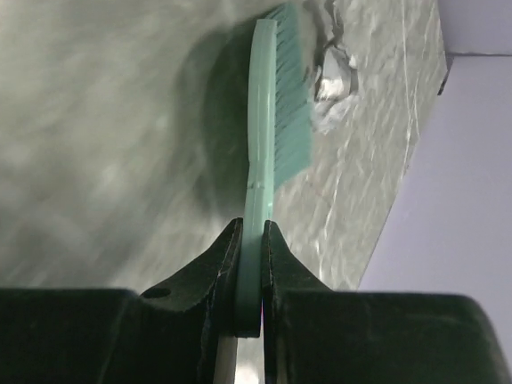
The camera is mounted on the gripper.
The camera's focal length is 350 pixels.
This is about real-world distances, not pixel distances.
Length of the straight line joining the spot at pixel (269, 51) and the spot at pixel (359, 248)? Around 33 centimeters, point to point.
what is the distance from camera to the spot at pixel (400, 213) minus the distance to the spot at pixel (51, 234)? 35 centimeters, approximately.
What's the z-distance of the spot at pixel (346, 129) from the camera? I'd estimate 32 centimeters.
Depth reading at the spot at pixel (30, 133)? Estimated at 13 centimeters.
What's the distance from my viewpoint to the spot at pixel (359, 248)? Maybe 42 centimeters.
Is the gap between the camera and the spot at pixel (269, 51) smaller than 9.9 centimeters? No.
